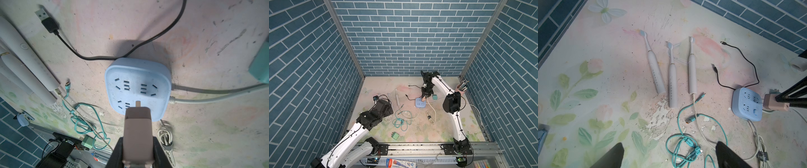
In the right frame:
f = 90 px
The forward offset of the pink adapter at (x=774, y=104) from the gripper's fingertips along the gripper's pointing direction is 15.1 cm.
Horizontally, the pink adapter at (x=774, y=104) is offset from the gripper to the right.
